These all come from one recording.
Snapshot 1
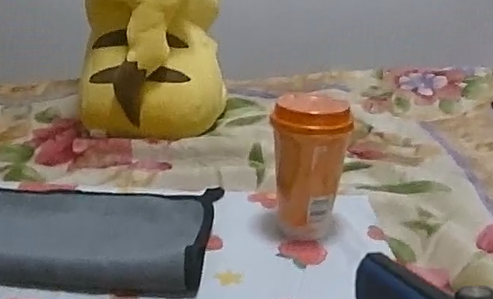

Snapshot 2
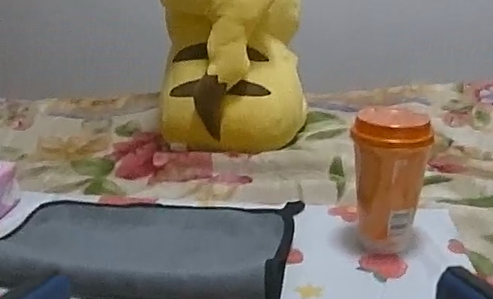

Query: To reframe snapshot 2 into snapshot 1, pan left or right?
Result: right
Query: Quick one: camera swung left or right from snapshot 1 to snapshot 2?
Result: left
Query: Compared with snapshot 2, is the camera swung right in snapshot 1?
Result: yes
